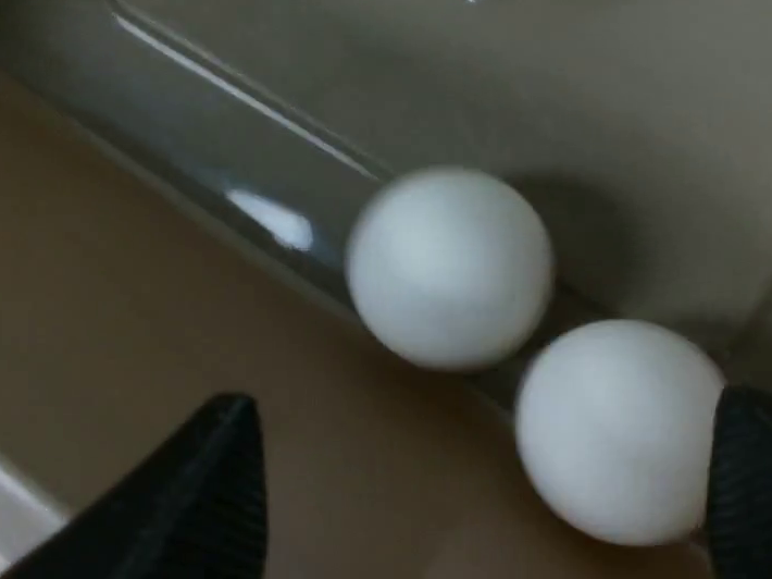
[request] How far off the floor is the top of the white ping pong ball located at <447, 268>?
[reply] 38 mm.
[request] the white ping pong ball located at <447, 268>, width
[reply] 40 mm.
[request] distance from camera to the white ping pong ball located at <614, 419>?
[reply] 168 mm.
